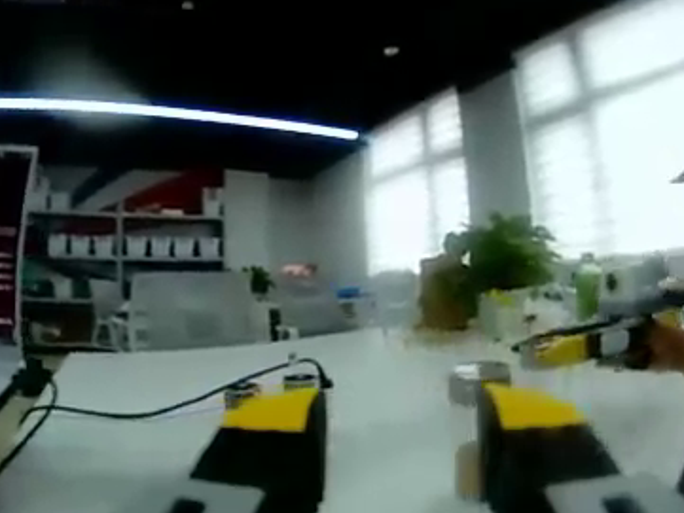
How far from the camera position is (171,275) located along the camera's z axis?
1572 millimetres

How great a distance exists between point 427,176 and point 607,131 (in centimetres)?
193.4

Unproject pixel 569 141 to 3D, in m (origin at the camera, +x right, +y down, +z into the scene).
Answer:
(1.625, -0.817, 2.417)

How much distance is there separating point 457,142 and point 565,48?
1371 mm

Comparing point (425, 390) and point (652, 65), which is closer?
point (425, 390)

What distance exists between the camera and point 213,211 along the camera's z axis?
17.084ft

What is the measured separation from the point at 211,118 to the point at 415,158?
2.13 meters

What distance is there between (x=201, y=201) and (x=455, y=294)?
467.2 cm

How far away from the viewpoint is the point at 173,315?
1.54 meters

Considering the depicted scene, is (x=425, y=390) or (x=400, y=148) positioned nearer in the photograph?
(x=425, y=390)

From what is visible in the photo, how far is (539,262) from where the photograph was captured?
3.518ft

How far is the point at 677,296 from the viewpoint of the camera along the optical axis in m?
0.56

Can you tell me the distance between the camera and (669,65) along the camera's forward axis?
163.6 cm

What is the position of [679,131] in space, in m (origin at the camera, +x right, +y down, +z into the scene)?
(2.044, -0.728, 1.672)

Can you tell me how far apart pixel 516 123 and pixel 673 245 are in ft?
5.24

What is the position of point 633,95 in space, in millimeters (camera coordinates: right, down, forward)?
(1901, -1039, 1919)

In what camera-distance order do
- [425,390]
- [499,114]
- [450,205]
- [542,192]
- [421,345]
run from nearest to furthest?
[425,390]
[421,345]
[542,192]
[499,114]
[450,205]

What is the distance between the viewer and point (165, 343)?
4.910ft

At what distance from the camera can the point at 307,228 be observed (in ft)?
19.05

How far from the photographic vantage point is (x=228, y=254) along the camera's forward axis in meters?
5.19

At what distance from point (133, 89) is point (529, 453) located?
446.1 centimetres

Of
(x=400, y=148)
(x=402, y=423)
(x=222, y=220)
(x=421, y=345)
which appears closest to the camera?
(x=402, y=423)
